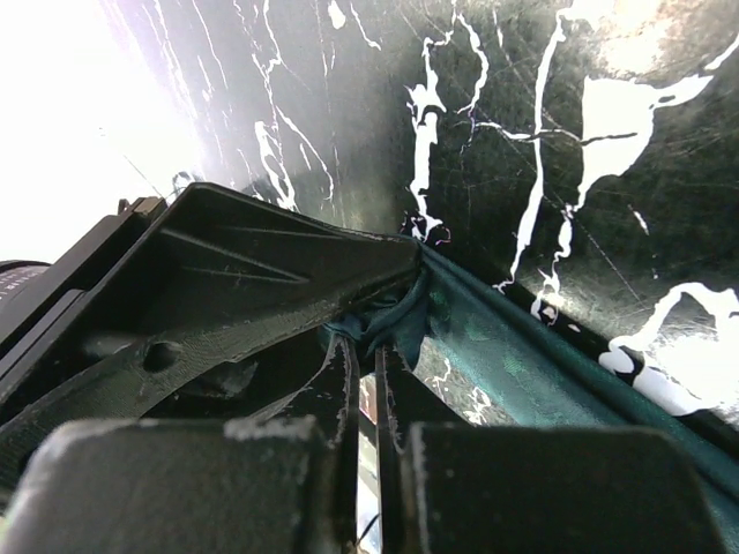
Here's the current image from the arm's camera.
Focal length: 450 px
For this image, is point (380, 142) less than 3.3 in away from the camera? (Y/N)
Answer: N
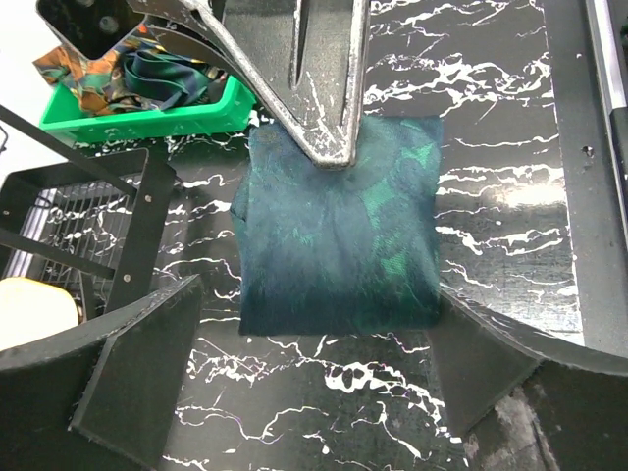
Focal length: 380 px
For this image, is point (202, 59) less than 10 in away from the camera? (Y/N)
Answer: Y
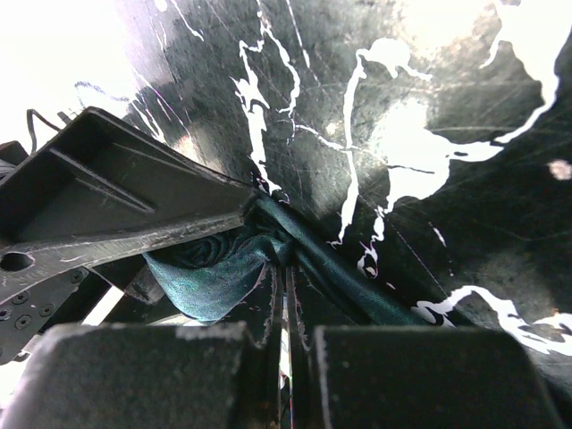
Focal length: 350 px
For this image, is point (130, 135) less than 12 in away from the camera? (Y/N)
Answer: Y
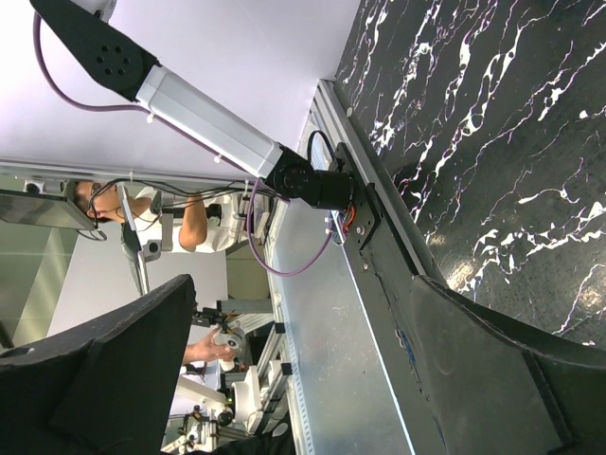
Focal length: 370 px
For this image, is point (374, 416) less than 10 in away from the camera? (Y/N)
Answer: N
